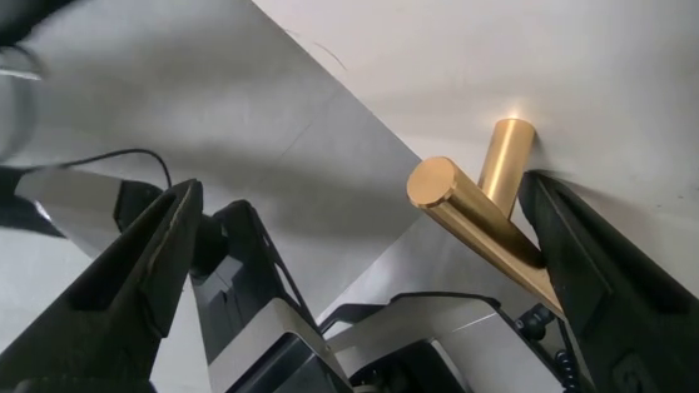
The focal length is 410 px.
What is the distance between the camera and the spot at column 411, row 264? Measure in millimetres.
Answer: Approximately 1004 mm.
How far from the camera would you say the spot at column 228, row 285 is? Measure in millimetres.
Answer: It's roughly 570 mm from the lens.
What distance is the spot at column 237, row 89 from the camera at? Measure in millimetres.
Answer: 666 mm, roughly.
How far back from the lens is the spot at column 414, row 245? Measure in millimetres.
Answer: The spot at column 414, row 245 sits about 1018 mm away.
